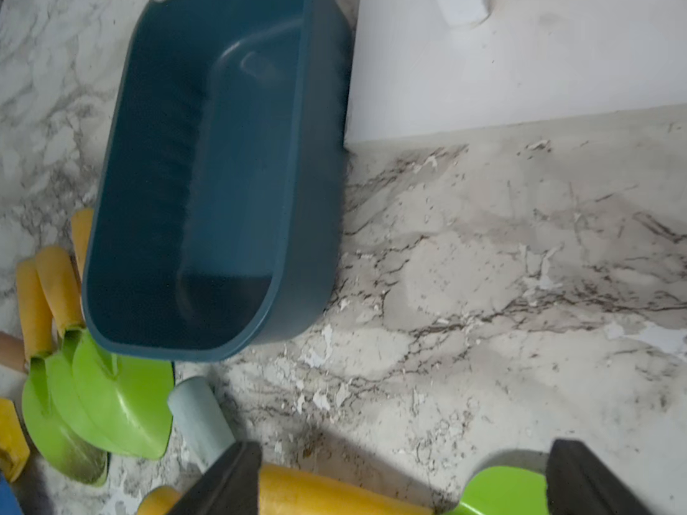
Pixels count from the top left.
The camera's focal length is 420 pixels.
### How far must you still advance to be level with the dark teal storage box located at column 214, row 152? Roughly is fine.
The gripper's remaining advance to be level with the dark teal storage box is 10 inches.

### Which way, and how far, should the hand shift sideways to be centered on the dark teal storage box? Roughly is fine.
The off-center distance of the dark teal storage box from the gripper centerline is 6 inches to the left.

